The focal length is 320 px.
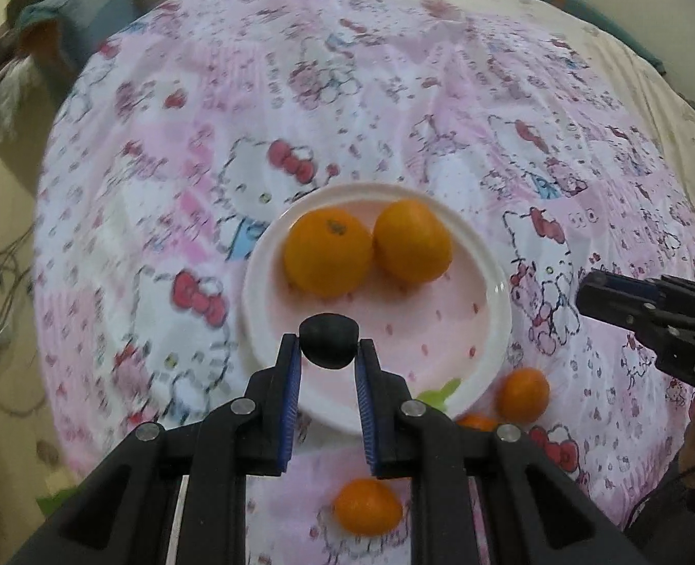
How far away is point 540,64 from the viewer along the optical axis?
0.45 metres

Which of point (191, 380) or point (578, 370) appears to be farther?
point (578, 370)

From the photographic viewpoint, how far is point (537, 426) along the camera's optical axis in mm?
209

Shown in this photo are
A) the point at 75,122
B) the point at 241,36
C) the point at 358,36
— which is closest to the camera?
the point at 75,122

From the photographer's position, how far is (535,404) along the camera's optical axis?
19.4 centimetres

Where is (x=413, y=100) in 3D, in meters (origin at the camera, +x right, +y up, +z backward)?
(0.085, 0.223, -0.340)

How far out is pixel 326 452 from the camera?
189 mm

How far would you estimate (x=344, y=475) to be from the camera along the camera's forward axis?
0.18 metres

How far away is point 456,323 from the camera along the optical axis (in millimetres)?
241

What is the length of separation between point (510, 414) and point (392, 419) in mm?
171

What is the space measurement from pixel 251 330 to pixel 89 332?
5.83 inches

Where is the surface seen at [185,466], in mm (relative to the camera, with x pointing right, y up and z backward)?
(-41, -49, -64)

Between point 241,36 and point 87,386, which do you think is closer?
point 87,386

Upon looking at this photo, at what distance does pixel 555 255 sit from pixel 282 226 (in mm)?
256

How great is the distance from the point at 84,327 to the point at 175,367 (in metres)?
0.11

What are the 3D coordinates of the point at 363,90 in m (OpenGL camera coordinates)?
(0.021, 0.216, -0.313)

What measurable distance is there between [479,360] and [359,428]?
10.1 cm

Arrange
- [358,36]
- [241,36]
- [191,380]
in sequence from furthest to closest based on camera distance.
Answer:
[358,36]
[241,36]
[191,380]

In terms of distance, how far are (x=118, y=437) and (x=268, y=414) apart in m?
0.17

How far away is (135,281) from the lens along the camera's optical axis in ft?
0.62

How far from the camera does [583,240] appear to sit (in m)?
0.28

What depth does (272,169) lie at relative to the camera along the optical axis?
0.27 metres

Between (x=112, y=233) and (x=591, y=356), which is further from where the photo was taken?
(x=591, y=356)
